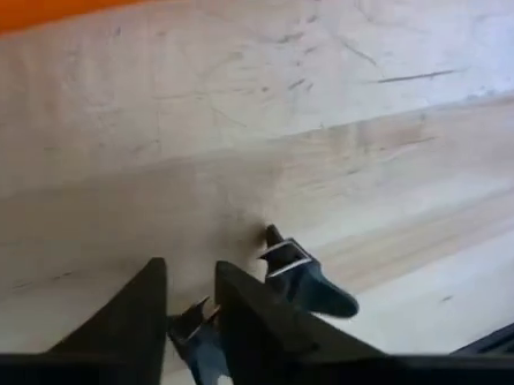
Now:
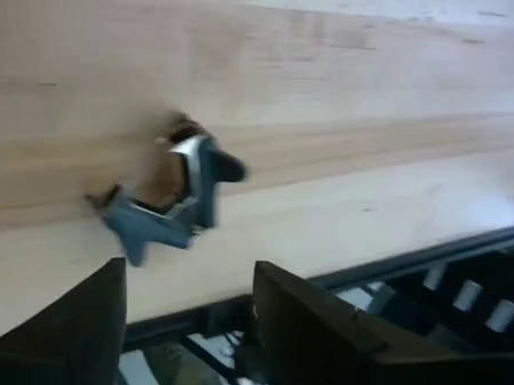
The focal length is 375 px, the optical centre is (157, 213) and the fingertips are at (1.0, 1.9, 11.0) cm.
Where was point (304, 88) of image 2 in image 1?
[357, 198]
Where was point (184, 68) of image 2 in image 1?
[211, 217]
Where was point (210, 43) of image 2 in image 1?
[238, 185]
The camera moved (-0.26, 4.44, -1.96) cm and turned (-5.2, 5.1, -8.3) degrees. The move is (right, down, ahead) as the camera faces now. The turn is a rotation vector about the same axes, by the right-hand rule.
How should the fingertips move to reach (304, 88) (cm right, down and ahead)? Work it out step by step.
Same point in image 1: (357, 198)
Lens distortion: small
Corrected for the turn = (357, 198) rotated by (5.2, -5.1, 8.3) degrees = (319, 191)
Disparity in y = 191 - 88 = 103 px
Pixels from centre = 191 - 213 = -22 px
Depth = (focal length * move down - pixels from centre * move ahead) / disparity = (375 * 4.44 - (-22) * (-1.96)) / 103 = (1665 - 43.12) / 103 = 1621.88 / 103 = 15.7 cm
Right of the camera = (x - centre x) * depth / focal length = (304 - 157) * 15.7 / 375 = 6.2 cm
Down from the camera = (y - centre y) * depth / focal length = (88 - 213) * 15.7 / 375 = -5.2 cm
From the fingertips = (right, down, depth) - fingertips = (6.2, -5.2, 15.7) - (1.0, 1.9, 11.0) = (5.2, -7.1, 4.7) cm
Between the fingers? no
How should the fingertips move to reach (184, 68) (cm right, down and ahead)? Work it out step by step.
Same point in image 1: (211, 217)
Lens distortion: small
Corrected for the turn = (211, 217) rotated by (5.2, -5.1, 8.3) degrees = (179, 188)
Disparity in y = 188 - 68 = 120 px
Pixels from centre = 188 - 213 = -25 px
Depth = (focal length * move down - pixels from centre * move ahead) / disparity = (375 * 4.44 - (-25) * (-1.96)) / 120 = (1665 - 49) / 120 = 1616 / 120 = 13.5 cm
Right of the camera = (x - centre x) * depth / focal length = (184 - 157) * 13.5 / 375 = 1.0 cm
Down from the camera = (y - centre y) * depth / focal length = (68 - 213) * 13.5 / 375 = -5.2 cm
From the fingertips = (right, down, depth) - fingertips = (1.0, -5.2, 13.5) - (1.0, 1.9, 11.0) = (0.0, -7.1, 2.5) cm
Between the fingers? no
